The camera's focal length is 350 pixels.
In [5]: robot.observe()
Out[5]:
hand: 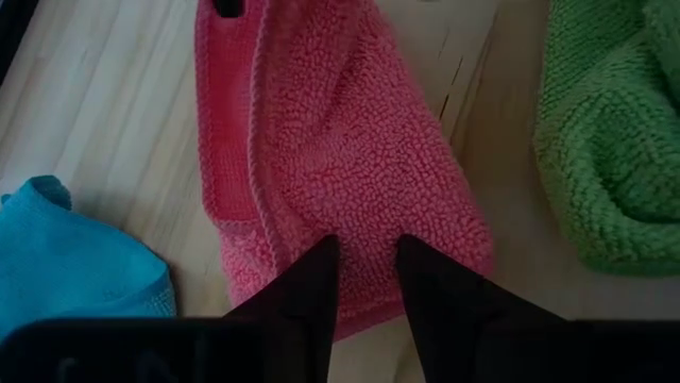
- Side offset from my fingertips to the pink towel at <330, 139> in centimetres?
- Left by 1.4cm
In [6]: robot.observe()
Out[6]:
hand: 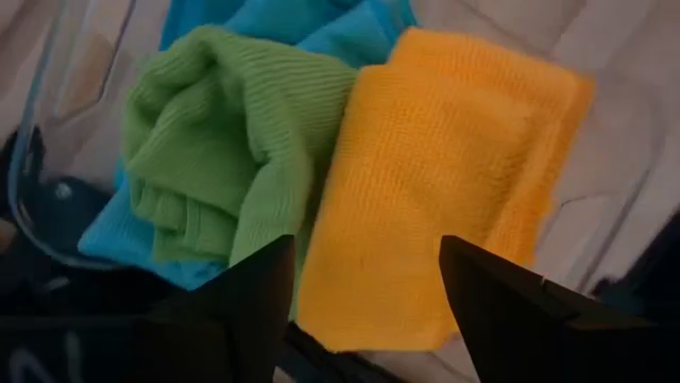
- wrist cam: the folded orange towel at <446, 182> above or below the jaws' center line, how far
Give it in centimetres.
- Up by 1.5cm
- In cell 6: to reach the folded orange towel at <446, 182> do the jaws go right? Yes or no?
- Yes
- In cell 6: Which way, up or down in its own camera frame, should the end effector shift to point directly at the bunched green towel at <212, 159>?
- Up
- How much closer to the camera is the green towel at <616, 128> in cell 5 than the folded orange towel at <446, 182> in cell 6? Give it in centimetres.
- 5.1cm
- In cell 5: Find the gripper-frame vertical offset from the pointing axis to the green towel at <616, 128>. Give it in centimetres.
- Up by 4.2cm
